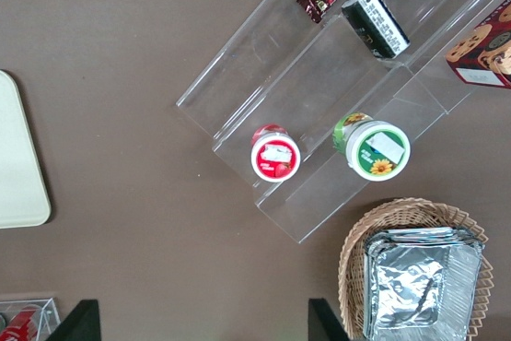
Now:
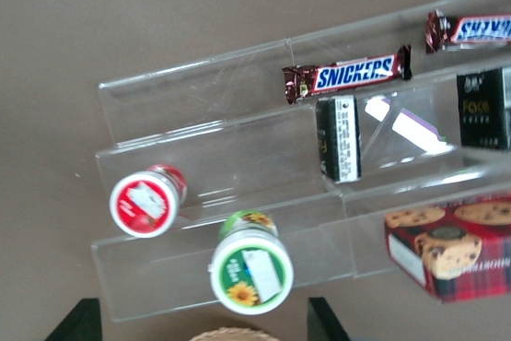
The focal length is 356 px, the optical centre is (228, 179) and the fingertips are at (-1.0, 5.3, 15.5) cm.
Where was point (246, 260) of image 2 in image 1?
[371, 145]
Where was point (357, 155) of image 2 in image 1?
[398, 28]
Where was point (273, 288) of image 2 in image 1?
[399, 151]
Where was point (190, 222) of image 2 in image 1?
[306, 153]
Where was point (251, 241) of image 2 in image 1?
[367, 132]
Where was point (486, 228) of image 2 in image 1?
out of view
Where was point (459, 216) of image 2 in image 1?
[504, 19]
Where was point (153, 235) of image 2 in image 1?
[293, 173]
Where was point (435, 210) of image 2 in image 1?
[483, 27]
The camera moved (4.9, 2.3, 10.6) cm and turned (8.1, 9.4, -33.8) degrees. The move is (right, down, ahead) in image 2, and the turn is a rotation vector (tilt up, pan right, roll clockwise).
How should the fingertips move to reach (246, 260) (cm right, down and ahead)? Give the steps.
Match in image 1: (371, 145)
Lens distortion: small
Without the rotation = (371, 145) rotated by (-8.1, -9.4, 33.8) degrees = (292, 259)
Disparity in x = 292 - 246 = 46 px
Pixels from centre = 292 - 228 = 64 px
Depth = (focal length × move right - pixels from centre × move ahead) / disparity = (356 × 4.9 - 64 × 10.6) / 46 = (1744.4 - 678.4) / 46 = 1066 / 46 = 23.2 cm
Right of the camera = (x - centre x) × depth / focal length = (246 - 228) × 23.2 / 356 = 1.2 cm
Down from the camera = (y - centre y) × depth / focal length = (260 - 179) × 23.2 / 356 = 5.3 cm
From the fingertips = (right, down, depth) - fingertips = (1.2, 5.3, 23.2) - (-1.0, 5.3, 15.5) = (2.2, 0.0, 7.7) cm
Would the fingertips close on that exact spot? no
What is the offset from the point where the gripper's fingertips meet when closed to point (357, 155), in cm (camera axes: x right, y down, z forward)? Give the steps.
Match in image 1: (398, 28)
Lens distortion: small
Without the rotation = (398, 28) rotated by (-8.1, -9.4, 33.8) degrees = (365, 181)
Disparity in y = 181 - 155 = 26 px
Pixels from centre = 181 - 179 = 2 px
Depth = (focal length × move down - pixels from centre × move ahead) / disparity = (356 × 2.3 - 2 × 10.6) / 26 = (818.8 - 21.2) / 26 = 797.6 / 26 = 30.7 cm
Right of the camera = (x - centre x) × depth / focal length = (357 - 228) × 30.7 / 356 = 11.1 cm
Down from the camera = (y - centre y) × depth / focal length = (155 - 179) × 30.7 / 356 = -2.1 cm
From the fingertips = (right, down, depth) - fingertips = (11.1, -2.1, 30.7) - (-1.0, 5.3, 15.5) = (12.1, -7.4, 15.2) cm
Would the fingertips close on that exact spot? no
